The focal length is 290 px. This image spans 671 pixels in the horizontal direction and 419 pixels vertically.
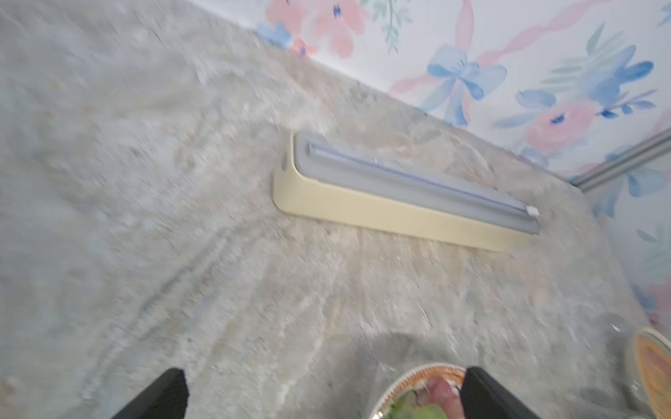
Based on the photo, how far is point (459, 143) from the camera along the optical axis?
0.53m

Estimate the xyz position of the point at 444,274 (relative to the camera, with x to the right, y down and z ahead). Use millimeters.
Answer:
(131, 74, 351)

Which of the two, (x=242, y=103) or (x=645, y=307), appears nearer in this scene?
(x=242, y=103)

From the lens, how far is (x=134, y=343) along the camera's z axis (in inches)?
7.16

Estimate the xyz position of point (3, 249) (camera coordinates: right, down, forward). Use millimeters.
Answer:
(-206, 23, 171)

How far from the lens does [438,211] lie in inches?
12.20

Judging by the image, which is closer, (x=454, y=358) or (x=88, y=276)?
(x=88, y=276)

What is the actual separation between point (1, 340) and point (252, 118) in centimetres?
24.7

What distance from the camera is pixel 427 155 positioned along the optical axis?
455 millimetres

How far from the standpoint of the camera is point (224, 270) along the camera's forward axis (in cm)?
22.9

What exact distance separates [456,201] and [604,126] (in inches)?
21.15

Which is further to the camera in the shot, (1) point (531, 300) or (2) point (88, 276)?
(1) point (531, 300)

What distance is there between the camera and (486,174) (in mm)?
525

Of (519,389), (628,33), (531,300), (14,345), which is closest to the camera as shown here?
(14,345)

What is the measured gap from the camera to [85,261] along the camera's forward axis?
0.618 ft

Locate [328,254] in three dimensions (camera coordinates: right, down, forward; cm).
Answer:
(-0.8, 4.2, 28.3)

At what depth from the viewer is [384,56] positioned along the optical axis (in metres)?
0.46

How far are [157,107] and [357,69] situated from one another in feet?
1.03

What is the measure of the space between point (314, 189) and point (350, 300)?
103mm

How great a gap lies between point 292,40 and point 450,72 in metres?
0.27

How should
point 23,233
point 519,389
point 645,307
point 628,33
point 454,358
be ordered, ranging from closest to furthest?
point 23,233, point 454,358, point 519,389, point 628,33, point 645,307

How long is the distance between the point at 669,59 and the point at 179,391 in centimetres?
78.8

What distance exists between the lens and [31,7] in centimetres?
24.8
